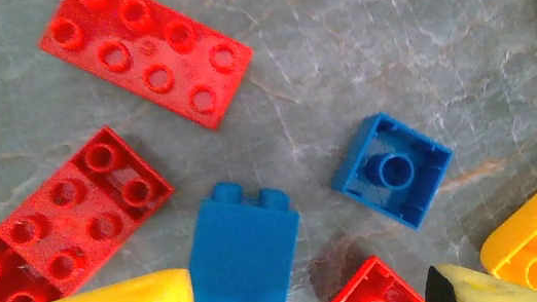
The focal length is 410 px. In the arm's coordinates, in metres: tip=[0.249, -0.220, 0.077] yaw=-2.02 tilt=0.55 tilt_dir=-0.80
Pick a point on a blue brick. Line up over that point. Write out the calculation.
Blue brick: at (243, 247)
Going straight down, the gripper lands at: (285, 255)
Gap right in the picture ≈ -0.013 m
Gap up in the picture ≈ 0.004 m
Picture right, in the arm's axes = (cos(yaw), sin(yaw)) = (cos(-2.02), sin(-2.02)) = (-0.434, -0.901)
Picture up, in the arm's axes = (-sin(yaw), cos(yaw)) = (0.901, -0.434)
Move = gap right × picture right + gap up × picture up = -0.013 × (-0.434, -0.901) + 0.004 × (0.901, -0.434) = (0.009, 0.010) m
Target = tip + move = (0.249, -0.220) + (0.009, 0.010) = (0.258, -0.210) m
Distance to move = √(0.009² + 0.010²) = 0.013 m
Lined up before the move (within 0.02 m)? 0.013 < 0.02, so yes
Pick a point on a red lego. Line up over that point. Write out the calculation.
Red lego: at (106, 29)
Going straight down, the gripper lands at: (285, 255)
Gap right in the picture ≈ -0.057 m
Gap up in the picture ≈ 0.075 m
Picture right, in the arm's axes = (cos(yaw), sin(yaw)) = (cos(-2.02), sin(-2.02)) = (-0.434, -0.901)
Picture up, in the arm's axes = (-sin(yaw), cos(yaw)) = (0.901, -0.434)
Move = gap right × picture right + gap up × picture up = -0.057 × (-0.434, -0.901) + 0.075 × (0.901, -0.434) = (0.092, 0.019) m
Target = tip + move = (0.249, -0.220) + (0.092, 0.019) = (0.341, -0.201) m
Distance to move = √(0.092² + 0.019²) = 0.094 m
Lined up before the move (within 0.02 m)? 0.094 ≥ 0.02, so no
